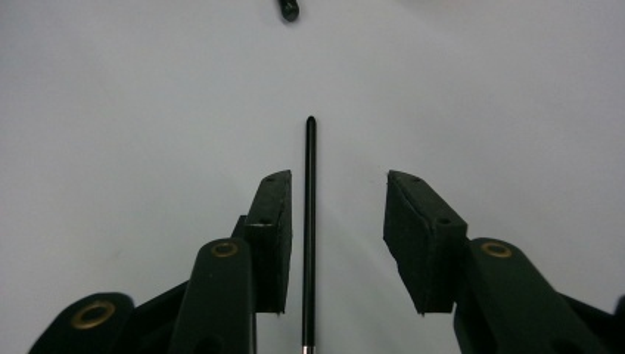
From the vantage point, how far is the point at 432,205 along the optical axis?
0.080m

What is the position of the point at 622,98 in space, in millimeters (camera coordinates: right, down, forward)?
(181, -46, 186)

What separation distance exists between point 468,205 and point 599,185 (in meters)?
0.072

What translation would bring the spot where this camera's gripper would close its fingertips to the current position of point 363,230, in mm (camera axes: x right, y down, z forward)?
(17, 21, 48)

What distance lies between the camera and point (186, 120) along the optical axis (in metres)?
0.181

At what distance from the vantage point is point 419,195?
0.279ft

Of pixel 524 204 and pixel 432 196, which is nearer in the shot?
pixel 432 196

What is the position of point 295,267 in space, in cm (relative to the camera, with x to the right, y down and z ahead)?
(-0.8, 4.4, 15.5)

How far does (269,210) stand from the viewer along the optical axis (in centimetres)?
8.0

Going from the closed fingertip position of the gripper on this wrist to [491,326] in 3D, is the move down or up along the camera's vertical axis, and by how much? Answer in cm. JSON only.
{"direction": "down", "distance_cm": 1.9}

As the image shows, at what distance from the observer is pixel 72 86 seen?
0.189 m

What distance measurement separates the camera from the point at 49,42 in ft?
0.654

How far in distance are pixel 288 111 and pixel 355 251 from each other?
0.086 meters

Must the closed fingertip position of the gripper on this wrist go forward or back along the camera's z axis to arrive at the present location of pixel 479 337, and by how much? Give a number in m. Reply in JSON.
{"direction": "back", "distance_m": 0.053}

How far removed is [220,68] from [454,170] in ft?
0.483

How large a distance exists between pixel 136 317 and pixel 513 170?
7.18 inches

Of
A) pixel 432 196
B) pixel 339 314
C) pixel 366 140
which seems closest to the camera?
pixel 432 196

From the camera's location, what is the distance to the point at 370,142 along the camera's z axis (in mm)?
177

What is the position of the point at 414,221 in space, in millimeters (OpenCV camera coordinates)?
(26, 11, 80)

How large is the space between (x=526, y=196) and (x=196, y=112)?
185 millimetres

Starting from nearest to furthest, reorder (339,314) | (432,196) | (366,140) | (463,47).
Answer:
(432,196) < (339,314) < (366,140) < (463,47)

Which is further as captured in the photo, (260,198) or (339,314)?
(339,314)

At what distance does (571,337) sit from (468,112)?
0.510 ft

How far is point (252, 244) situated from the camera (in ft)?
0.245

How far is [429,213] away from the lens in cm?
7.7

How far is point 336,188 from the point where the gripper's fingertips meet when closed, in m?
0.056

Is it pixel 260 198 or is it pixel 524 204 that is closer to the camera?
pixel 260 198
